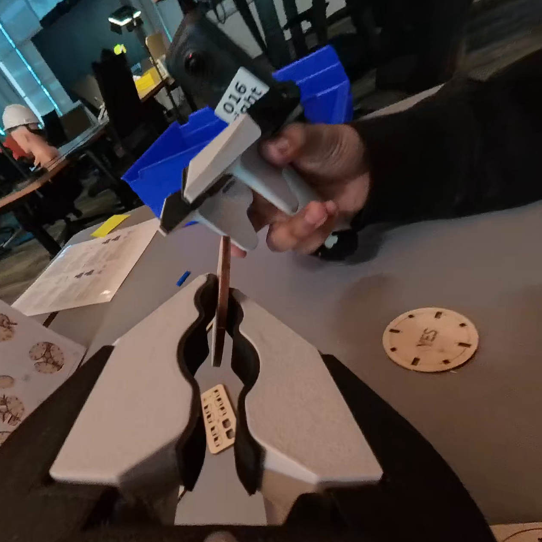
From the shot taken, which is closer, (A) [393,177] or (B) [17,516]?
(B) [17,516]

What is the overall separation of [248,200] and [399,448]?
211 millimetres

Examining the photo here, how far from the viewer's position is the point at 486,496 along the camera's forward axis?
158mm

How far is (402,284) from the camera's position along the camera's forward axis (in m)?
0.280

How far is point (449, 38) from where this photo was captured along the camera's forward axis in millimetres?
2037

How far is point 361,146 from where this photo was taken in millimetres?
277

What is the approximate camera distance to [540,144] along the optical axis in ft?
0.907

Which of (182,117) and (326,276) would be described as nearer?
(326,276)

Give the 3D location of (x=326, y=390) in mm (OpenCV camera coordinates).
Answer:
(13, 29, 82)

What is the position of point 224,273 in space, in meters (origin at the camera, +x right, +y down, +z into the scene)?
(-0.018, 0.002, 0.122)

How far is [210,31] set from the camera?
0.261m

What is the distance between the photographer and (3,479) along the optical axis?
5.3 centimetres

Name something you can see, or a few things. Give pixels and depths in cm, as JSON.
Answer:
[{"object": "grey table", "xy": [528, 285], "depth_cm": 24.2}, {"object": "flat wooden disc", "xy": [430, 340], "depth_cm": 23.0}]

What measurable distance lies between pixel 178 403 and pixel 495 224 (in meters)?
0.299

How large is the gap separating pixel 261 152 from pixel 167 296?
238 mm

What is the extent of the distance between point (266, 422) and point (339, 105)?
50.3cm

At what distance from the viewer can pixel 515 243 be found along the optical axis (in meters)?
0.273

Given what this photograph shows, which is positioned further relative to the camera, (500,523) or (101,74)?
(101,74)
